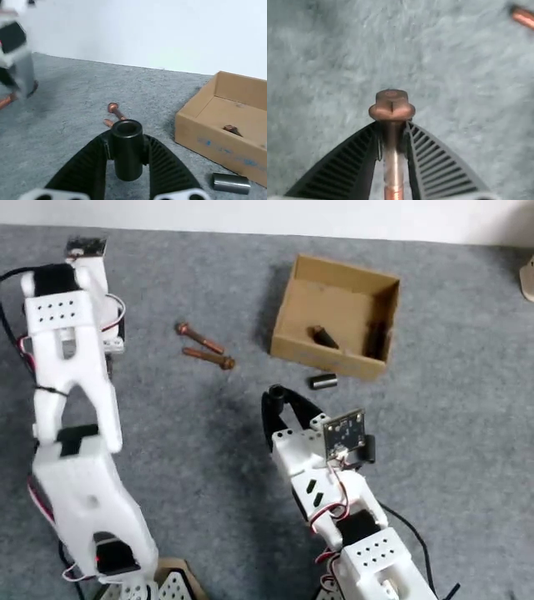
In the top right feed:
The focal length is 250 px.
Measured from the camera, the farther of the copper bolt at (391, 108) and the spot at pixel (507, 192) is the spot at pixel (507, 192).
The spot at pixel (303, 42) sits eighteen centimetres from the camera.
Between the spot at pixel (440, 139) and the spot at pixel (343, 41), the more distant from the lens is the spot at pixel (440, 139).
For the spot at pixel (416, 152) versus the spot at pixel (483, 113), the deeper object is the spot at pixel (483, 113).
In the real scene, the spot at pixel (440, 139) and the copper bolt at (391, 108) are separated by eleven centimetres, point to point.
